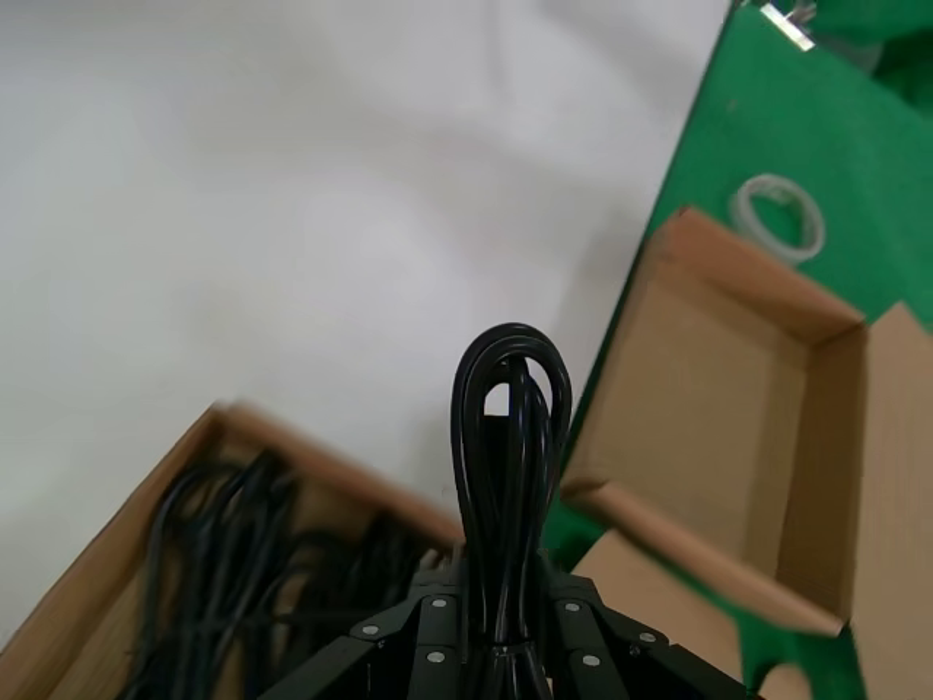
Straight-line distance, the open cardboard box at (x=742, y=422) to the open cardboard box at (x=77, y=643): 17.0 inches.
